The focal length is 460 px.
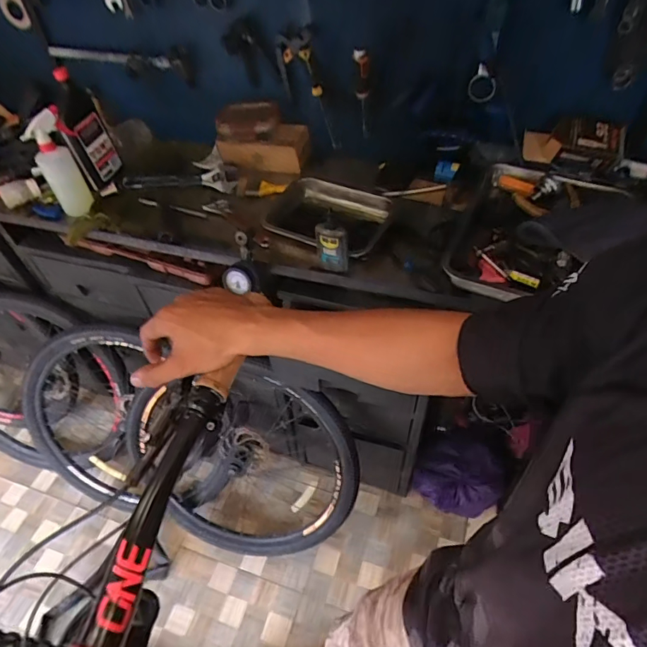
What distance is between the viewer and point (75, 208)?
1090 millimetres

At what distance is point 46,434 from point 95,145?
2.814 ft

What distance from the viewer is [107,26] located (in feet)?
3.619

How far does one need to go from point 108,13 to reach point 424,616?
1.347m

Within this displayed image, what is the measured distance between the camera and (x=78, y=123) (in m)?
1.090

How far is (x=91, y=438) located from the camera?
5.277ft

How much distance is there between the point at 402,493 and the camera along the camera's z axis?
1.436m

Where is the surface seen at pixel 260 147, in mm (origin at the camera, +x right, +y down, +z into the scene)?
(-149, -419, 1101)

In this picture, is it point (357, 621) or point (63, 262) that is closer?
point (357, 621)

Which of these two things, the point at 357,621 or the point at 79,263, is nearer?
the point at 357,621

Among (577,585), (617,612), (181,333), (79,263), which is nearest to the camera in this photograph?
(617,612)

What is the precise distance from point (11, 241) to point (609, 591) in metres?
1.398

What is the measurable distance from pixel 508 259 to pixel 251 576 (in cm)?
112.6

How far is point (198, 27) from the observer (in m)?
1.030

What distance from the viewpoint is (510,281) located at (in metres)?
0.707

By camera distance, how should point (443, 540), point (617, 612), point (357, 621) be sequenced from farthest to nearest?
point (443, 540), point (357, 621), point (617, 612)

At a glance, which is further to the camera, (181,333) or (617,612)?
(181,333)

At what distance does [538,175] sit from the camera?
917 mm

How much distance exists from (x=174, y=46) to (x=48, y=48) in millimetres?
381

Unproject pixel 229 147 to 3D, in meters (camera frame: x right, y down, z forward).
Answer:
(-0.231, -0.433, 1.138)

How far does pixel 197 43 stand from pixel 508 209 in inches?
30.89

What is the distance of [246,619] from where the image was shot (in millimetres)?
1252

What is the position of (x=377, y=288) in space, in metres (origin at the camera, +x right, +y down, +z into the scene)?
(0.100, -0.065, 0.852)
